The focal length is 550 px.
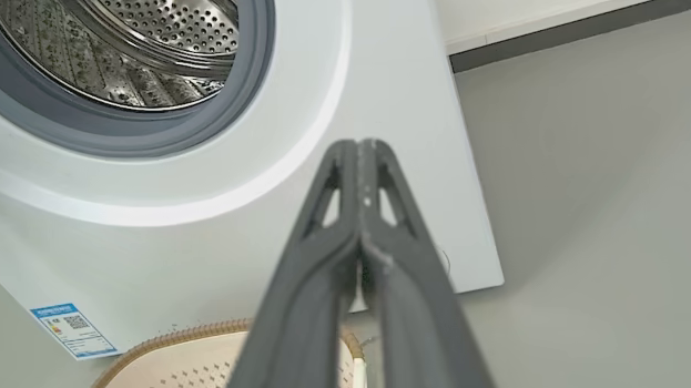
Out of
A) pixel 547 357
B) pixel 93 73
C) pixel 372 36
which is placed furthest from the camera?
pixel 93 73

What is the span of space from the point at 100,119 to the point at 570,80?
79.3 cm

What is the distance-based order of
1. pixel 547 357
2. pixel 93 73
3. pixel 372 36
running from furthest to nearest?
pixel 93 73, pixel 547 357, pixel 372 36

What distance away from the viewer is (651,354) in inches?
23.26

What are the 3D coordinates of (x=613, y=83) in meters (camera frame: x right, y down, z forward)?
(0.468, -0.194, 0.941)

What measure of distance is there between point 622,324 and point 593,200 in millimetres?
201

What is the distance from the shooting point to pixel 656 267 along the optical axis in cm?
65.9

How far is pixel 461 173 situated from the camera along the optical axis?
1.860 ft

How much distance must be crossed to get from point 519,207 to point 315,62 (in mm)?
433

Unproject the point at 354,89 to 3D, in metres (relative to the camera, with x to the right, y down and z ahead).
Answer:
(0.007, -0.099, 0.505)

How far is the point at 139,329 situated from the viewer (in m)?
0.76

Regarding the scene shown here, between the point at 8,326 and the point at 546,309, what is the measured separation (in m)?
0.90

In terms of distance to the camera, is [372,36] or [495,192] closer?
[372,36]

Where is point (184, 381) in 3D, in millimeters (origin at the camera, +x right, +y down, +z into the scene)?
(-181, 208, 647)

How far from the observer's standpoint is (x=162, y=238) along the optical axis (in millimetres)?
646

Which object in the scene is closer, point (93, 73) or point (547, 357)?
point (547, 357)

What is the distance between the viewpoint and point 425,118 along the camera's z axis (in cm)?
52.4

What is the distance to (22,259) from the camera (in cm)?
68.3

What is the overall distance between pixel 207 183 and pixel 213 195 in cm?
1.7

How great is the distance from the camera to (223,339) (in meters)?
0.61

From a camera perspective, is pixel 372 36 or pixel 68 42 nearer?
pixel 372 36

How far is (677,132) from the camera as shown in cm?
80.6

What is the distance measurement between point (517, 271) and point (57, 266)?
22.66 inches
